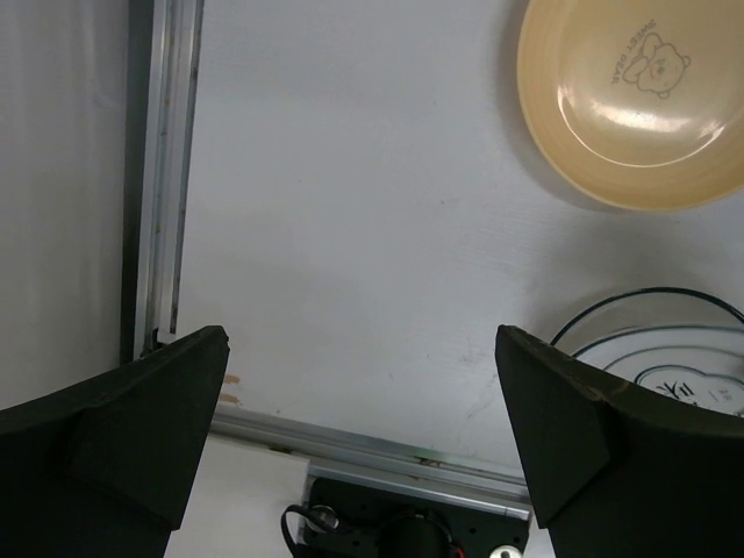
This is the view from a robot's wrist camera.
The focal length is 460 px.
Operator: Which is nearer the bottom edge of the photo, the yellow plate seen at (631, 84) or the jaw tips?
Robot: The jaw tips are nearer the bottom of the photo than the yellow plate seen at (631, 84).
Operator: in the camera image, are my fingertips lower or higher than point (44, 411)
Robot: The fingertips are higher in the camera image.
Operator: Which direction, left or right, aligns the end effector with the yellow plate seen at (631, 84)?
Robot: To bring the tool in line with the yellow plate seen at (631, 84), nudge it right.
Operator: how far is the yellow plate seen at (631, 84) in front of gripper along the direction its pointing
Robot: Only counting the approach direction, the yellow plate seen at (631, 84) is forward of the fingertip plane by 0.222 metres.
